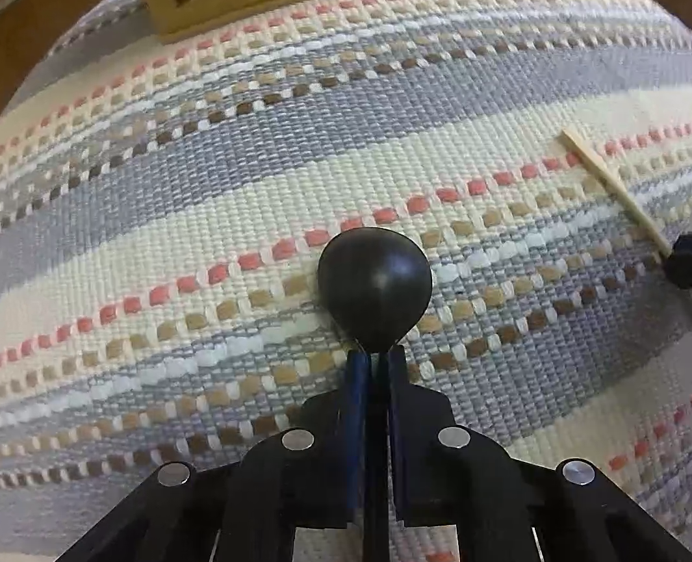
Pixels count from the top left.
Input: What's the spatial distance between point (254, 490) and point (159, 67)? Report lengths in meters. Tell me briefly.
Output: The distance is about 0.196 metres.
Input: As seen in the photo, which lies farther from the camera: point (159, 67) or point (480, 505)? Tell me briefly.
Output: Farther: point (159, 67)
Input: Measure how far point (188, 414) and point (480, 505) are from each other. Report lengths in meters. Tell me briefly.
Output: Close to 0.104 metres.
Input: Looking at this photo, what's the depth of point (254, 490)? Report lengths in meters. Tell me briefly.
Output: It's 0.067 metres away.
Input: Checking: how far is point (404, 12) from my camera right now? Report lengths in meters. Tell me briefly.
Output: It's 0.173 metres away.
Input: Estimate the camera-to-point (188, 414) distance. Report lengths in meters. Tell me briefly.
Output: I'd estimate 0.128 metres.
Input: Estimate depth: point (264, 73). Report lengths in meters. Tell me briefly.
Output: Looks like 0.164 metres.
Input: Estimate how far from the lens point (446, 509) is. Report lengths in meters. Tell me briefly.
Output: Around 0.069 metres.
